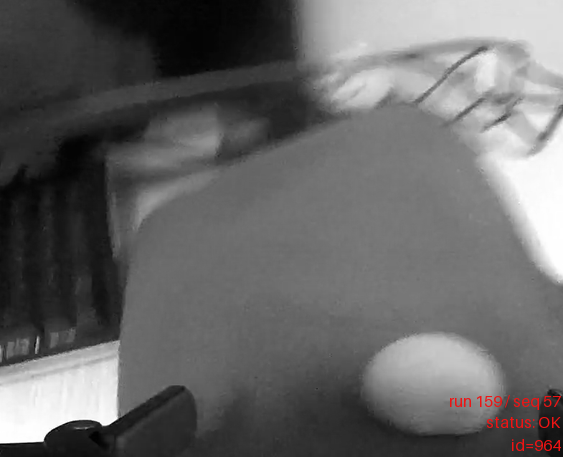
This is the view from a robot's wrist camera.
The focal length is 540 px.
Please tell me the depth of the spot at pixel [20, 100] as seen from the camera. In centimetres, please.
It's 27.6 cm away.
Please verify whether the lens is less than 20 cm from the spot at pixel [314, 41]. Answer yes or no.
no
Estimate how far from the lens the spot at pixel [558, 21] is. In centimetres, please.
It's 45.3 cm away.
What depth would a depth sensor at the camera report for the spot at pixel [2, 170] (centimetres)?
Roughly 32.6 cm.
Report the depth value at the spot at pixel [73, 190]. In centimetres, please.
I'd say 31.2 cm.
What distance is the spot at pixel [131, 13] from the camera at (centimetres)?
Depth: 26.7 cm.
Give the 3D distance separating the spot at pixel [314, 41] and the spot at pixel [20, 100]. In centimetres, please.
Close to 24.8 cm.
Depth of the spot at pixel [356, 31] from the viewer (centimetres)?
Around 43.4 cm.
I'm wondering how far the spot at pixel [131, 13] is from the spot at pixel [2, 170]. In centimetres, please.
Around 14.2 cm, point to point.
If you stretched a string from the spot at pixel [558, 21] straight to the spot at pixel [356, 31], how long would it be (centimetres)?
They're about 21.0 cm apart.
